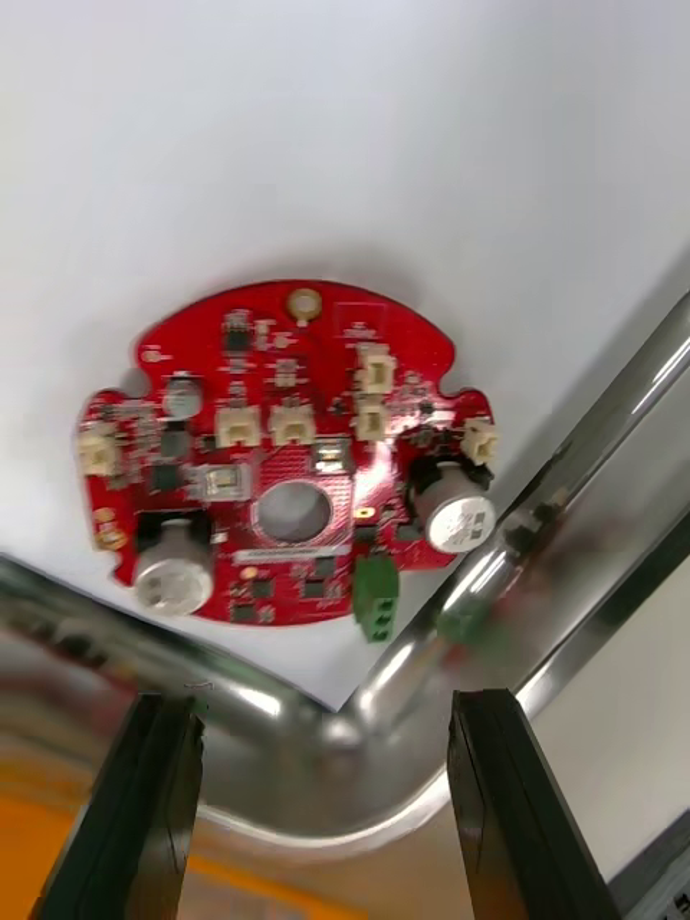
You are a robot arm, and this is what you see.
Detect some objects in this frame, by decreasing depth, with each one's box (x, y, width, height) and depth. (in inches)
shiny metal tray: [0, 298, 690, 562]; 5.8 in
red circuit board: [79, 280, 414, 345]; 4.5 in

